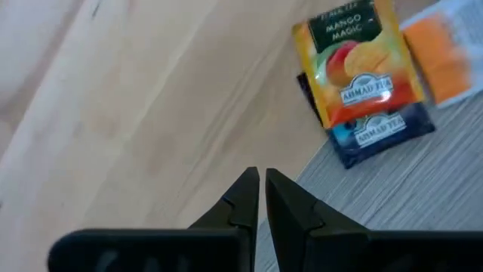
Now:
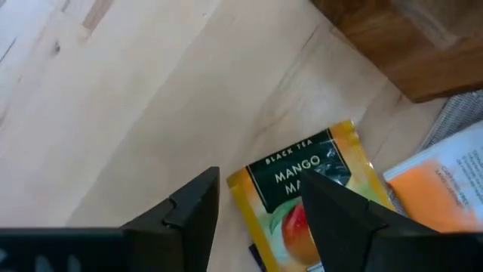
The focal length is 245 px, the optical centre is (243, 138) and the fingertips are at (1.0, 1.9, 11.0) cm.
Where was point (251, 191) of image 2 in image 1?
[308, 38]
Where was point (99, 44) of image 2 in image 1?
out of view
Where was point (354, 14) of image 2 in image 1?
out of view
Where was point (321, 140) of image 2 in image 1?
[364, 2]
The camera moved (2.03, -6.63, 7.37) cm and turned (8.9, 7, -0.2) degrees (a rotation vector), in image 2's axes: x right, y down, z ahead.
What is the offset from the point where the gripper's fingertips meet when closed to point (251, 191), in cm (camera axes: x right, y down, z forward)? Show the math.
Match in image 1: (308, 38)
Lens distortion: small
Corrected for the turn = (308, 38) rotated by (-8.9, -7, 0.2) degrees = (275, 82)
Shift in y = 82 - 191 = -109 px
Pixels from centre = 82 - 138 = -56 px
Depth = (focal length × move down - pixels from centre × move ahead) / shift = (245 × (-6.63) - (-56) × 7.37) / (-109) = (-1624.35 - (-412.72)) / (-109) = -1211.63 / (-109) = 11.1 cm
Right of the camera = (x - centre x) × depth / focal length = (251 - 243) × 11.1 / 245 = 0.4 cm
Down from the camera = (y - centre y) × depth / focal length = (191 - 138) × 11.1 / 245 = 2.4 cm
From the fingertips = (right, down, depth) - fingertips = (0.4, 2.4, 11.1) - (1.0, 1.9, 11.0) = (-0.6, 0.5, 0.1) cm
Is that point where the fingertips would close? yes
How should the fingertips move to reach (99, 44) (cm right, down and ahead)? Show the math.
Match in image 1: out of view, so can't triangulate
Depth ≈ 11.3 cm
Right of the camera = (x - centre x) × depth / focal length = (99 - 243) × 11.3 / 245 = -6.6 cm
Down from the camera = (y - centre y) × depth / focal length = (44 - 138) × 11.3 / 245 = -4.3 cm
From the fingertips = (right, down, depth) - fingertips = (-6.6, -4.3, 11.3) - (1.0, 1.9, 11.0) = (-7.6, -6.2, 0.3) cm
Is that point where the fingertips would close? no
